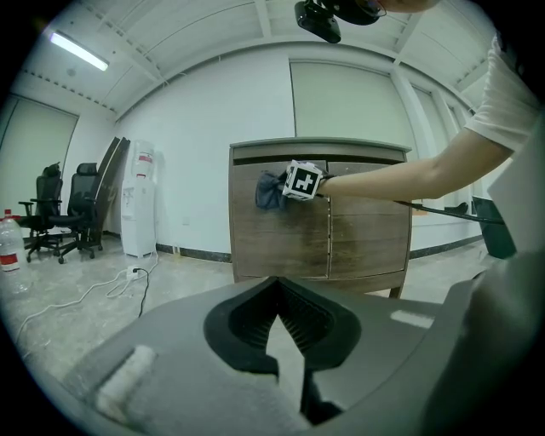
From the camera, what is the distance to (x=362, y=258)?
1.378 feet

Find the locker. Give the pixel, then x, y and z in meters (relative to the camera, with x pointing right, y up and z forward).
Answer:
(320,222), at (0.171, -0.030, 0.444)

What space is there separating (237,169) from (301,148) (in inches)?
10.11

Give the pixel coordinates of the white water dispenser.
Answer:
(136, 199)

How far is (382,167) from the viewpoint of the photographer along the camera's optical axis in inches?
15.58

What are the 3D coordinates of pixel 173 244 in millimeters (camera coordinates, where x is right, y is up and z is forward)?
(-1088, -334, 1177)

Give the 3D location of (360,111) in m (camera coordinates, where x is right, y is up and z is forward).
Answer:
(0.970, 1.135, 1.024)

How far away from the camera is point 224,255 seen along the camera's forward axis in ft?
3.547

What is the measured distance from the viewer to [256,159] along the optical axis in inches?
18.44

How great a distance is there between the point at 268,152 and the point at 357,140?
13.63 inches

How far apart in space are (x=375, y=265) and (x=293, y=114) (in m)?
1.252

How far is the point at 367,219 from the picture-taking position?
1.364ft

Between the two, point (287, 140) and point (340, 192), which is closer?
point (340, 192)

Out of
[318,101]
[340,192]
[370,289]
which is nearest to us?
[340,192]

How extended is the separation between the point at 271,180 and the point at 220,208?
800 millimetres

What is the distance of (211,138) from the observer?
107.2cm

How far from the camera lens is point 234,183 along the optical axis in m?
0.479

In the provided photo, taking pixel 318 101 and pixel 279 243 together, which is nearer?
pixel 279 243

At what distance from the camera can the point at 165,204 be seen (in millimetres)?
1175
